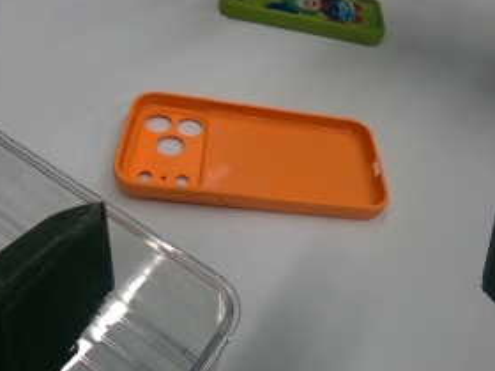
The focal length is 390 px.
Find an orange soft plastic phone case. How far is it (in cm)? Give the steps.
Position in the image: (251, 156)
Edges: (119, 142), (381, 169)
Size in the image = √((381 - 119)² + (169 - 142)²) = 263 px
True size ≈ 15.7 cm
Depth = focal length × true size / size in the image = 390 × 15.7 / 263 = 23.3 cm
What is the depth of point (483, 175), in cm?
26.5
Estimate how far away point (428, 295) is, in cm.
19.9
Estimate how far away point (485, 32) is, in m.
0.407
